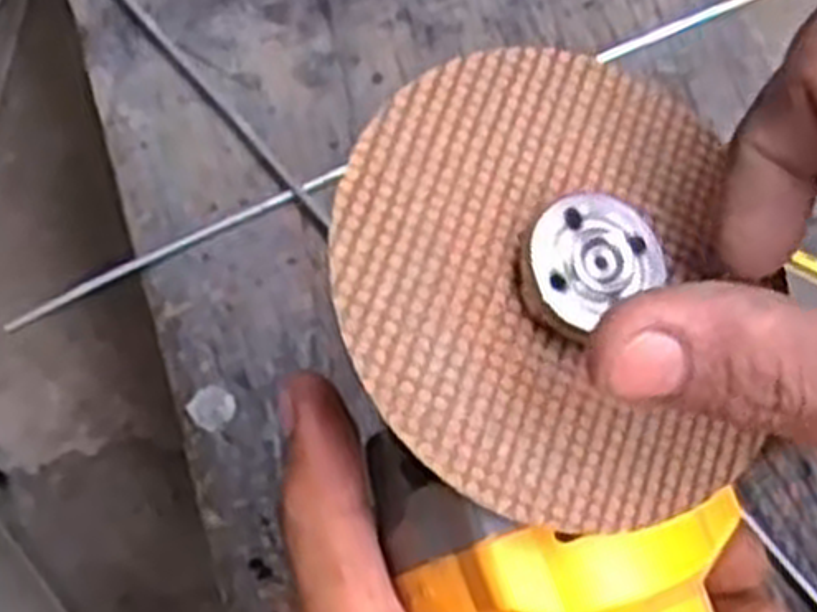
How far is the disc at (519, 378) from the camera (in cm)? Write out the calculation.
Edges: (555, 48), (555, 532)
True size ≈ 9.6 cm
Size in pixels = 532 - 48 = 484 px
Focal length ≈ 1300 px
Depth = focal length * true size / size in pixels = 1300 * 9.6 / 484 = 25.8 cm
